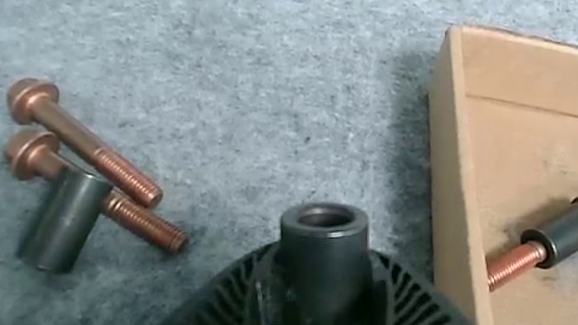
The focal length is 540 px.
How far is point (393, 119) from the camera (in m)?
0.261
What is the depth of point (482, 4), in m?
0.341
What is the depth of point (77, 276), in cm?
18.4
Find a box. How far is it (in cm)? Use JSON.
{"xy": [541, 121], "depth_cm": 28.0}
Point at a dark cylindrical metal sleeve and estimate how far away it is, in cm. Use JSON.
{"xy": [54, 240], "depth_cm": 17.7}
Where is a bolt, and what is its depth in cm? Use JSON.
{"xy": [32, 97], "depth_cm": 21.1}
